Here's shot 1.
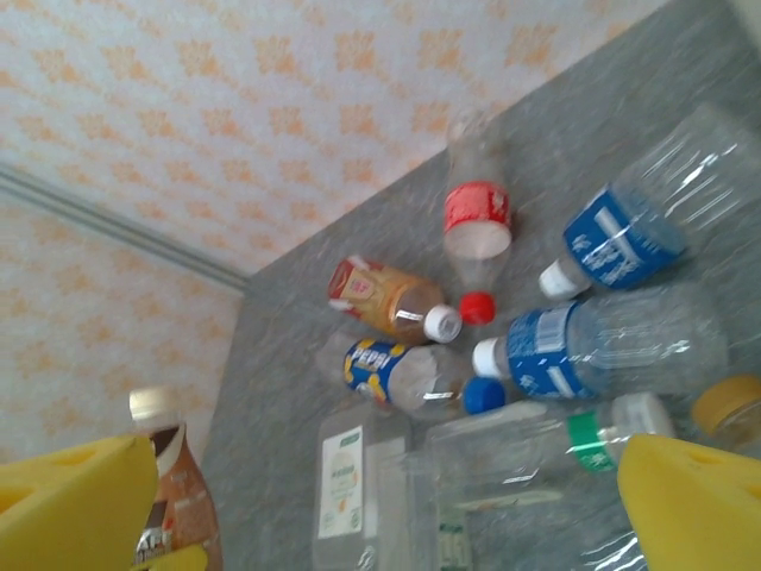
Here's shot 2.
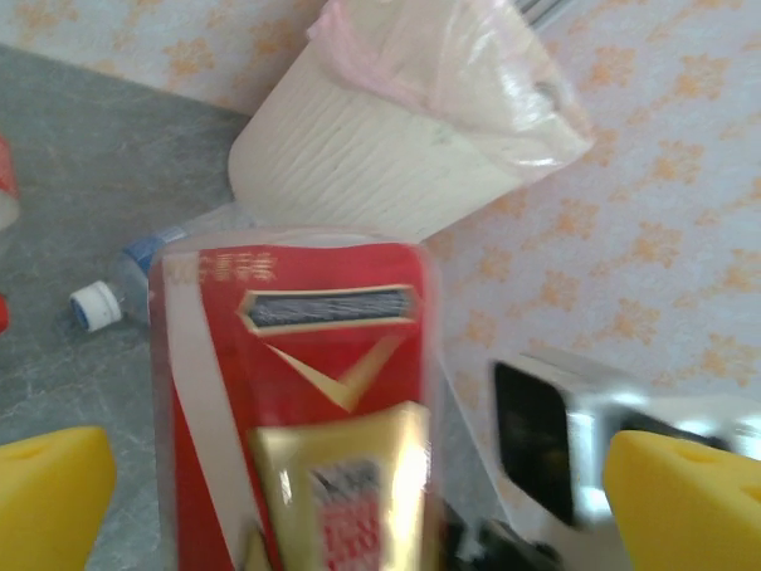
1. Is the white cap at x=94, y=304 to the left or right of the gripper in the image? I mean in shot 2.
left
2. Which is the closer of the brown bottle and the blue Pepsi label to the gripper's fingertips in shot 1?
blue Pepsi label
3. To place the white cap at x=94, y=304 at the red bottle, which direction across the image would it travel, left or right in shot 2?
right
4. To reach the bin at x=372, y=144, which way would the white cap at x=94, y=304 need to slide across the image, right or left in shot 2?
right
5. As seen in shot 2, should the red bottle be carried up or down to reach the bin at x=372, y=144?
up
